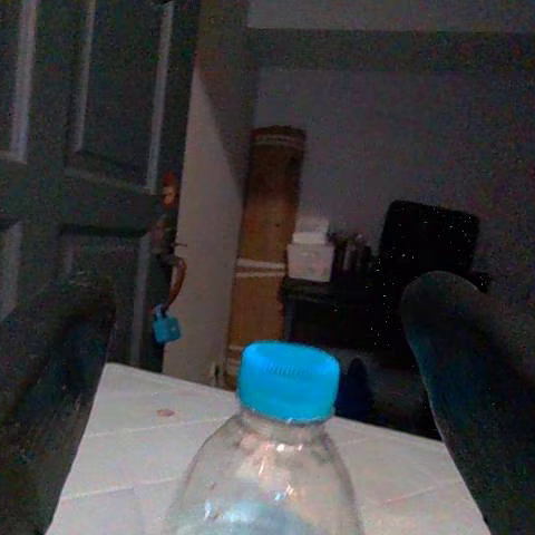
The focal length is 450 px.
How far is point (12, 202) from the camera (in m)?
0.550
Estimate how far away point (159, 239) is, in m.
0.873
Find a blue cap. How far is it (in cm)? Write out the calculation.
Location: (288, 381)
Edge pixels: (237, 374), (337, 390)
Apparent size = √((337 - 237)² + (390 - 374)²) = 101 px
Actual size ≈ 2.8 cm
Depth = focal length · actual size / apparent size = 450 · 2.8 / 101 = 12.5 cm
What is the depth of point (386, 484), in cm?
46.7
